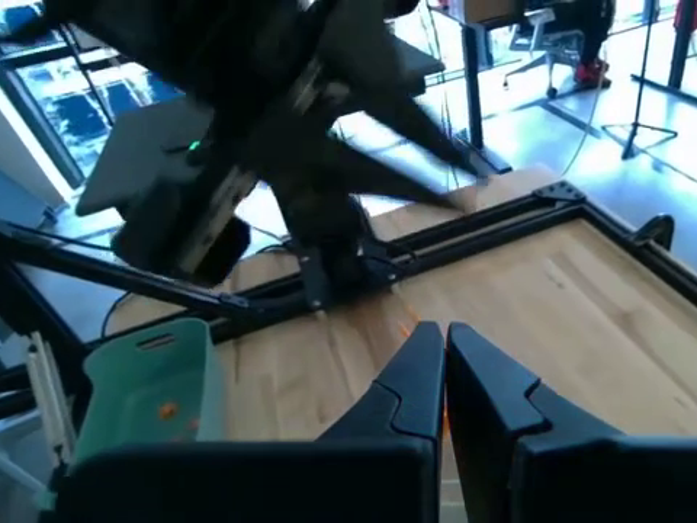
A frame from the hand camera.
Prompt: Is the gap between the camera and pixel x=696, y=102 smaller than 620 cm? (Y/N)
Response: Y

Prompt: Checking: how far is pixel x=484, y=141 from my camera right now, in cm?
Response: Approximately 278.7 cm

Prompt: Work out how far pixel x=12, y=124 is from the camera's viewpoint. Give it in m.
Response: Approximately 3.050 m

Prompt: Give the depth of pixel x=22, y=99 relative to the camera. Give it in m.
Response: Approximately 3.139 m

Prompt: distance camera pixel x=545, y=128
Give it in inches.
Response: Approximately 108.4 in

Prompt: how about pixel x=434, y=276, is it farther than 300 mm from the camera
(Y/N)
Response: Y

